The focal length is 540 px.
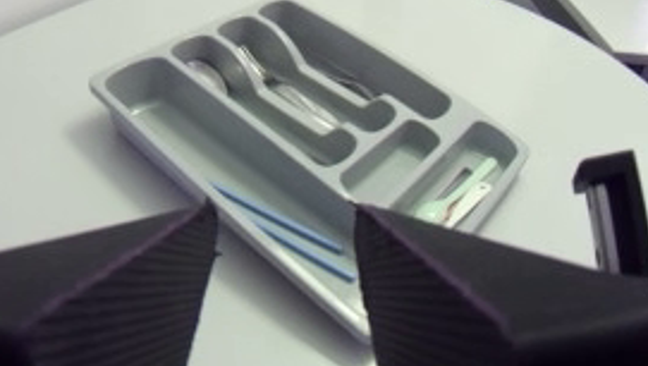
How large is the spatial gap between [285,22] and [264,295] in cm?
36.1

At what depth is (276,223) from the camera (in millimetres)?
473

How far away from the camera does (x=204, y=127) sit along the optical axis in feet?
1.753

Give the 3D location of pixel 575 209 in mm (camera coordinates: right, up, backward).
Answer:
(262, -37, -529)

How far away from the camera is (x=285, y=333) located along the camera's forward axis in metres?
0.404

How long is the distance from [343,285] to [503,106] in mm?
332

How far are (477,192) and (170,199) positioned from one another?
0.292 m

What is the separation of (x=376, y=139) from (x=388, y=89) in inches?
4.76

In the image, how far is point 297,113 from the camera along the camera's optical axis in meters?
0.545

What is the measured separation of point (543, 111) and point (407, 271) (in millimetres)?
626

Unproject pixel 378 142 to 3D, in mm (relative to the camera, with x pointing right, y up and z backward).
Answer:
(51, 37, -496)

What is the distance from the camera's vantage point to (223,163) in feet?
1.680

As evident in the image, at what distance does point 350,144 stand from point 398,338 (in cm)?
42.5

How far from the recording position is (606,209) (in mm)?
164

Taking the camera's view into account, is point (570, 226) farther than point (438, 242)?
Yes

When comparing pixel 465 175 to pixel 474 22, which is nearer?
pixel 465 175

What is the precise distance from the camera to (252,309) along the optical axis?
413 millimetres

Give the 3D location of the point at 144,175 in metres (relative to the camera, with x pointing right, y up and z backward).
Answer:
(-0.167, 0.003, -0.490)

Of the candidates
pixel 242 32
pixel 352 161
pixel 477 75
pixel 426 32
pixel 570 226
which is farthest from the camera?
pixel 426 32

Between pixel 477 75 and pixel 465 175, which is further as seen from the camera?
pixel 477 75

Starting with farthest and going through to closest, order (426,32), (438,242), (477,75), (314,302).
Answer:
(426,32) → (477,75) → (314,302) → (438,242)

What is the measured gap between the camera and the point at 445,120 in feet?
1.753

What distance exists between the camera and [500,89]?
2.169 feet
